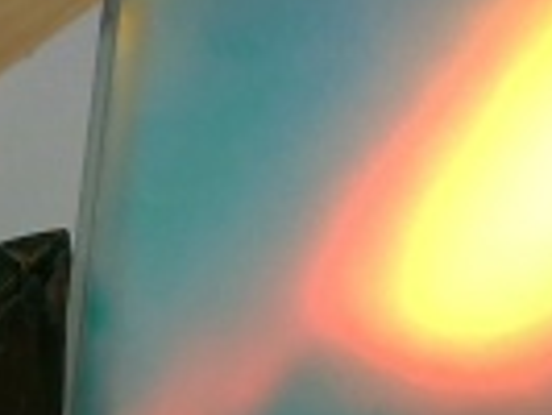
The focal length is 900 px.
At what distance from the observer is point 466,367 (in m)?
0.082

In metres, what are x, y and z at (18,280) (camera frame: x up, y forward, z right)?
(-0.007, 0.085, -0.024)

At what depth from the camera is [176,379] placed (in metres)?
0.085

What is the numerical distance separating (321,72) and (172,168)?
17 millimetres

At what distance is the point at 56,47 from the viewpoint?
0.367 metres

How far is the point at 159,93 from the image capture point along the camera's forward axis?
9.2cm

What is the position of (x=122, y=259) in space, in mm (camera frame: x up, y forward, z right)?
(-5, 88, -15)

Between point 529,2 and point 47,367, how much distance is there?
0.059 meters

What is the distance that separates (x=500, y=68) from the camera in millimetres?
88

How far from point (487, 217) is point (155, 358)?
3.4 cm

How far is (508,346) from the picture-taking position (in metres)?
0.082

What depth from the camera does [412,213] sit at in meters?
0.086

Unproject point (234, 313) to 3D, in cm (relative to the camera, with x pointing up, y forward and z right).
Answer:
(-1.0, 8.6, -0.4)

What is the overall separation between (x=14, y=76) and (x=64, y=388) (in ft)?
0.953

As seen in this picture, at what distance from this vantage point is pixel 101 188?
9.1cm

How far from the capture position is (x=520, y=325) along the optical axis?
0.082 metres

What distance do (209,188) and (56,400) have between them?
1.00 inches

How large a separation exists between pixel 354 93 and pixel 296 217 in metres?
0.014
